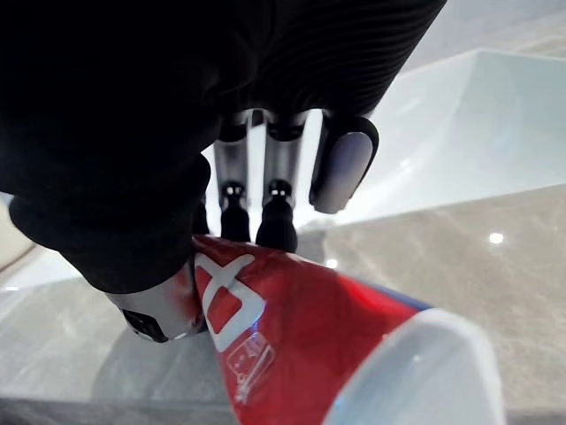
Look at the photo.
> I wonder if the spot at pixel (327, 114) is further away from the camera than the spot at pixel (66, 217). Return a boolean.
True
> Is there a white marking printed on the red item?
Yes, there is
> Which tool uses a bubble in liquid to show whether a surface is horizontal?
A spirit level
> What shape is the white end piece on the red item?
It is round, like a short cylinder.
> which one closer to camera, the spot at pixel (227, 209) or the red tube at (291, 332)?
The red tube at (291, 332)
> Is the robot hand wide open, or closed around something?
Closed around something
